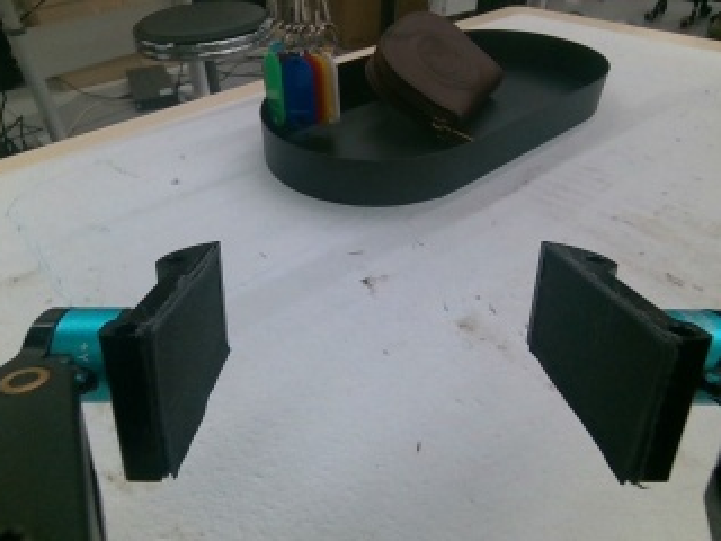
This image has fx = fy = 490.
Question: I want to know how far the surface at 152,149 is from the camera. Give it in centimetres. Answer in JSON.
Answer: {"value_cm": 34.3}

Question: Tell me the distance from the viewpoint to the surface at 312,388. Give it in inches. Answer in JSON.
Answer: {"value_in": 7.5}

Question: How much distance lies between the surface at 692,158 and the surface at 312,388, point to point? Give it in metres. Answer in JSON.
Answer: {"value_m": 0.300}

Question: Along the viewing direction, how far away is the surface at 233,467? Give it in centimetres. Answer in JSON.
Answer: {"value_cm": 16.4}

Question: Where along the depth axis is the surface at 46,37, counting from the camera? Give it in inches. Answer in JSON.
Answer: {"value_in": 57.5}

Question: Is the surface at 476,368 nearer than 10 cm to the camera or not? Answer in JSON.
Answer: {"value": false}

